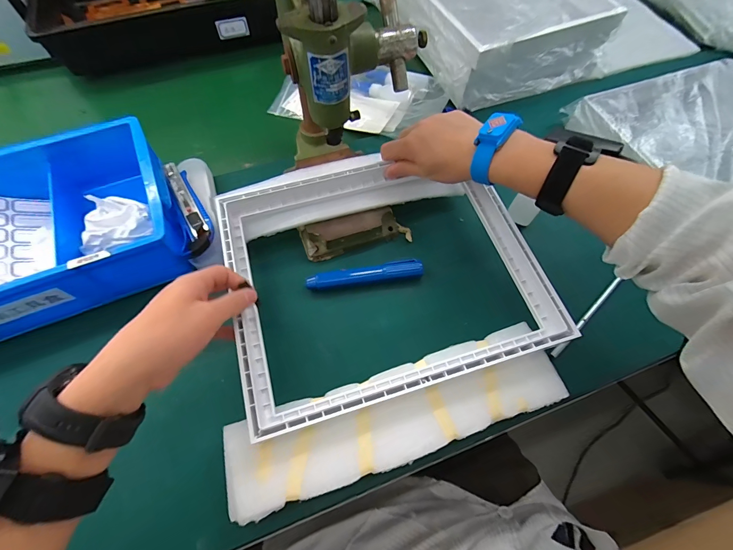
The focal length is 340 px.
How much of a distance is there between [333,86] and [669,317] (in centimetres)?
35.2

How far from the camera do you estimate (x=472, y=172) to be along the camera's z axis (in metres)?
0.351

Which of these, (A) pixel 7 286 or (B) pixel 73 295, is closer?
(A) pixel 7 286

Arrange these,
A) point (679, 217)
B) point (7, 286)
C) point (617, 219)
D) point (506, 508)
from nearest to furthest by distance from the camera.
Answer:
point (679, 217), point (617, 219), point (7, 286), point (506, 508)

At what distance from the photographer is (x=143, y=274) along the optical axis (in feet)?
1.305

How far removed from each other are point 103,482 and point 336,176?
356 mm

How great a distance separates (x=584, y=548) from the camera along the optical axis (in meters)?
0.506

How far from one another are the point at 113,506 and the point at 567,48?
774mm

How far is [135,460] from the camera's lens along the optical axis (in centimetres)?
32.1

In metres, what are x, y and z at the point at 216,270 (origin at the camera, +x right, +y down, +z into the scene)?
(-0.141, -0.004, 0.318)

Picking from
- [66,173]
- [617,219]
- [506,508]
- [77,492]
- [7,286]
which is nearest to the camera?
[77,492]

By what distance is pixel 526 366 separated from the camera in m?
0.347

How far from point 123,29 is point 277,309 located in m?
0.577

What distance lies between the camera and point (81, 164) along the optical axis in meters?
0.439

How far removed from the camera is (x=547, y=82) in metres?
0.551

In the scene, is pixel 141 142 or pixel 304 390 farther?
pixel 141 142

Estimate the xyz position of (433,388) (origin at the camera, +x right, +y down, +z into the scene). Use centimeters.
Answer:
(6.5, 11.0, 33.1)

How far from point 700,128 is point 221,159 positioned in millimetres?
861

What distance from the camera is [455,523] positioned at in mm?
450

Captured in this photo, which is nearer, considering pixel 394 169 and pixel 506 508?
pixel 394 169

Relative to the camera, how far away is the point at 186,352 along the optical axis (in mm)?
261

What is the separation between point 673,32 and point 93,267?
978 millimetres

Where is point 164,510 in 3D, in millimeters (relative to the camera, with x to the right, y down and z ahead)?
(-189, 220, 318)
